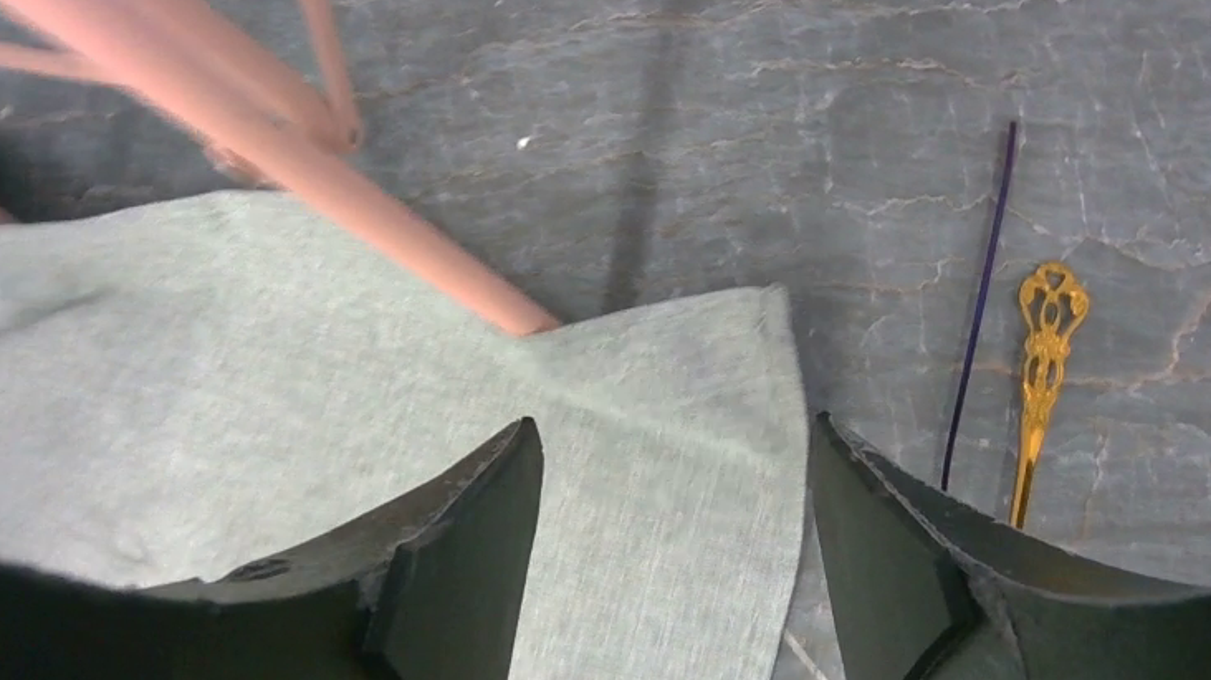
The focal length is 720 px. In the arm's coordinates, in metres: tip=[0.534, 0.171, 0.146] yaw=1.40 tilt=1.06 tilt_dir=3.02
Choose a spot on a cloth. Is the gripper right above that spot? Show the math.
Cloth: at (240, 381)
Spot straight below the gripper: (710, 453)
Gap right in the picture ≈ -0.200 m
Gap up in the picture ≈ 0.030 m
Picture right, in the arm's axes = (cos(yaw), sin(yaw)) = (cos(1.40), sin(1.40)) = (0.170, 0.985)
Picture up, in the arm's axes = (-sin(yaw), cos(yaw)) = (-0.985, 0.170)
Move = gap right × picture right + gap up × picture up = -0.200 × (0.170, 0.985) + 0.030 × (-0.985, 0.170) = (-0.064, -0.192) m
New position = tip + move = (0.534, 0.171) + (-0.064, -0.192) = (0.470, -0.021) m
Length of the move = √((-0.064)² + (-0.192)²) = 0.202 m
Lined up (within 0.02 m)? 0.202 ≥ 0.02, so no
